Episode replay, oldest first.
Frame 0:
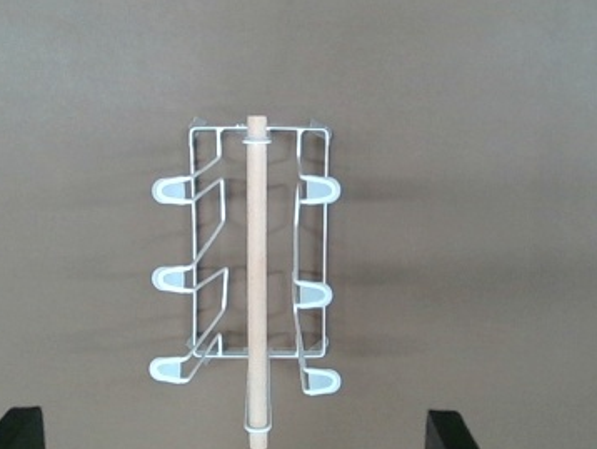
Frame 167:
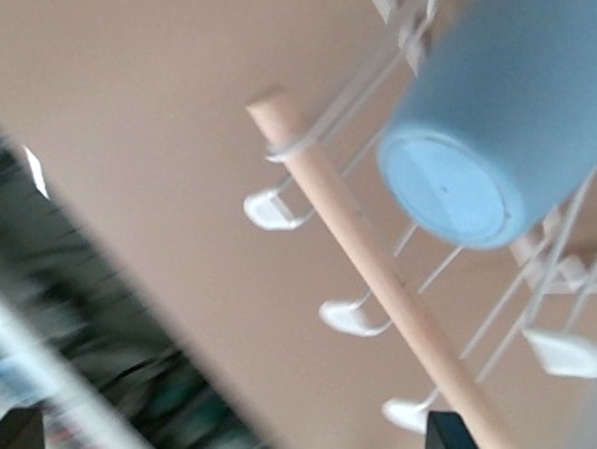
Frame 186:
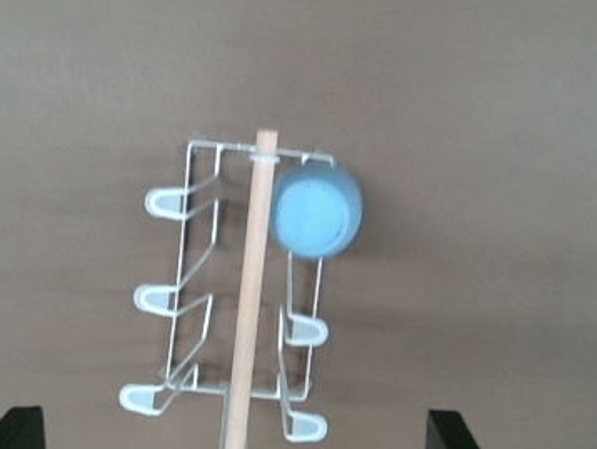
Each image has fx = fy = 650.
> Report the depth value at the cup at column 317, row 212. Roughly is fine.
Close to 44 cm.
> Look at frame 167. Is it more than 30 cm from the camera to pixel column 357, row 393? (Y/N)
Y.
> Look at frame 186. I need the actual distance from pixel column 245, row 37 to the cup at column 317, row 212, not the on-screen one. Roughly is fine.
Looks like 22 cm.
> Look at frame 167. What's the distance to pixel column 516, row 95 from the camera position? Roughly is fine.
Close to 19 cm.
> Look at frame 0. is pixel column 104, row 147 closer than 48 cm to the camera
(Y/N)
N.
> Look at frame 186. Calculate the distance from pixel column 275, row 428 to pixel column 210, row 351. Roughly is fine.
I get 10 cm.
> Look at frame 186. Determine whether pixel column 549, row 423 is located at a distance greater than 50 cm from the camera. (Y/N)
Y.
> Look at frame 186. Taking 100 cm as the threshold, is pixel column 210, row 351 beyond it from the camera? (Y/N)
N.
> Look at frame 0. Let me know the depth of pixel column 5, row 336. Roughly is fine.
It's about 65 cm away.
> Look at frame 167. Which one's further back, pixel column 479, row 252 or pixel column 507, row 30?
The more distant is pixel column 479, row 252.
